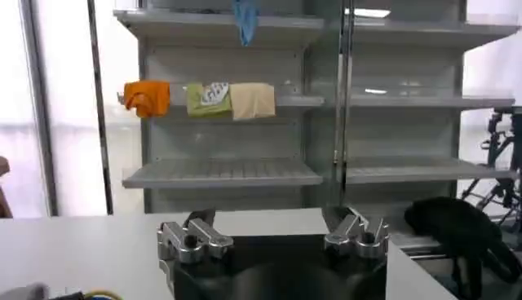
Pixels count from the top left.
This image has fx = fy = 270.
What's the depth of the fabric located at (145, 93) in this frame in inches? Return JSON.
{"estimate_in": 44.5}
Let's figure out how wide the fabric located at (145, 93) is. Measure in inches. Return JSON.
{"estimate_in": 7.5}
